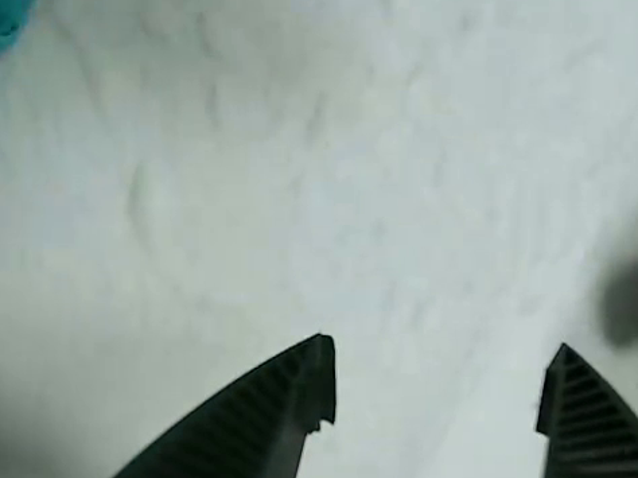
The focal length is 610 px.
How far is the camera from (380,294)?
215 millimetres

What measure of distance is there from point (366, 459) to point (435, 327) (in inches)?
2.26

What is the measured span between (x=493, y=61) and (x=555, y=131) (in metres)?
0.032

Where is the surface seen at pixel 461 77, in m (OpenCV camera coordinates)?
(0.047, -0.054, 0.203)

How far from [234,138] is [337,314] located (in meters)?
0.070

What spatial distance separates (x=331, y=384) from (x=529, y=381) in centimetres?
12.1

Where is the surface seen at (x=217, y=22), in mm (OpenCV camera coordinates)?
(-32, -68, 200)

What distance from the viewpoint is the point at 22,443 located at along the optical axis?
0.223 meters

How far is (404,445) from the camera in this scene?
22.5 cm

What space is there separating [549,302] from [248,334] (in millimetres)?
110

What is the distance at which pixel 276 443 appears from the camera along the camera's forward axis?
0.099m

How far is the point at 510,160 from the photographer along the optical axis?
20.7 cm

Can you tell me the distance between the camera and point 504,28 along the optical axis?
0.200 m

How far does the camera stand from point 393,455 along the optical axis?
8.88 inches

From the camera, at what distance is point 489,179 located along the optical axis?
0.208 m

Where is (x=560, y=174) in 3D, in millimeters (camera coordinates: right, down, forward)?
(84, -23, 208)

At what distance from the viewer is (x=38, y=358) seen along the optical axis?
218 mm

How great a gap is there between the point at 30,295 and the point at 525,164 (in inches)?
6.90
